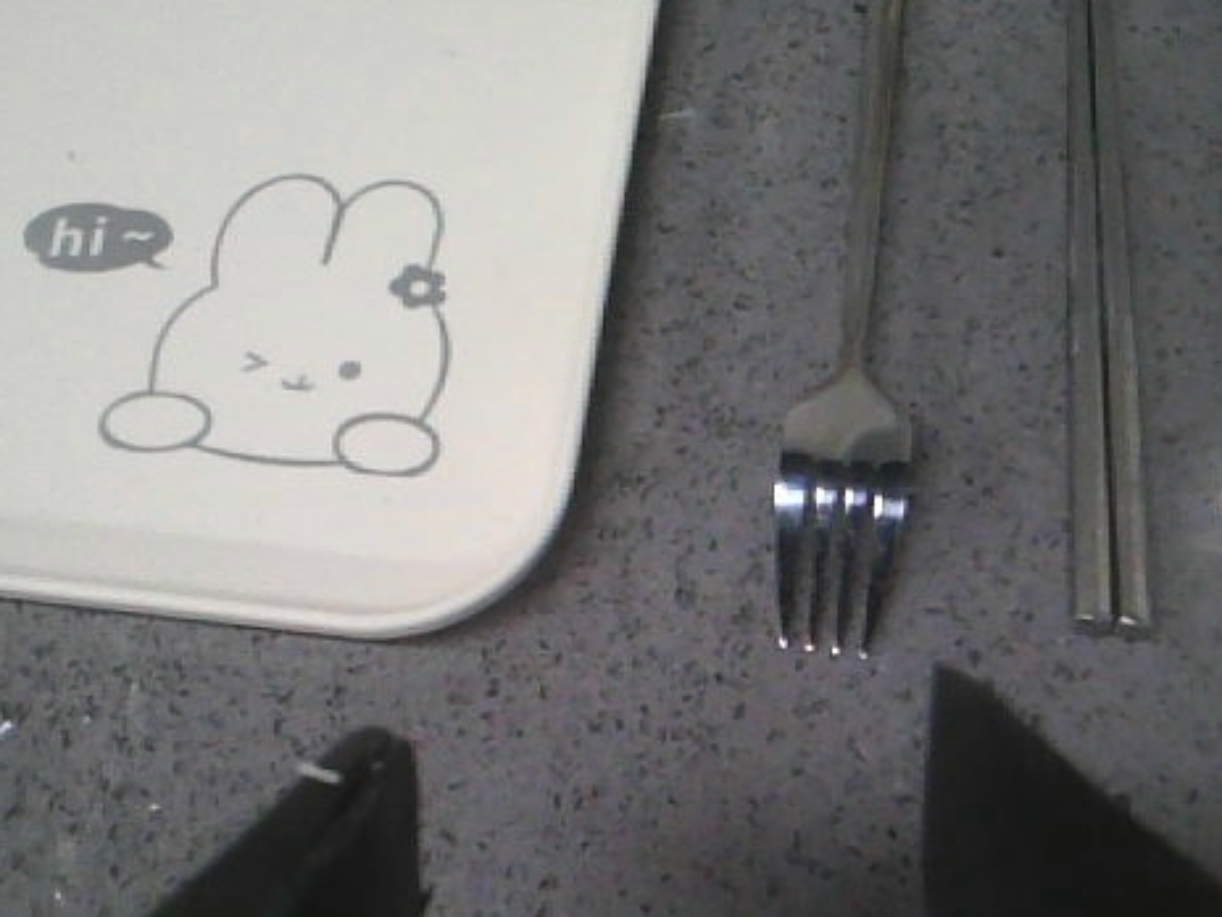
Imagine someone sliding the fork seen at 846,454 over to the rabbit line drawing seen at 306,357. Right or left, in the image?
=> Left.
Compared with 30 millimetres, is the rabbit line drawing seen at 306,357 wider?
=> Yes.
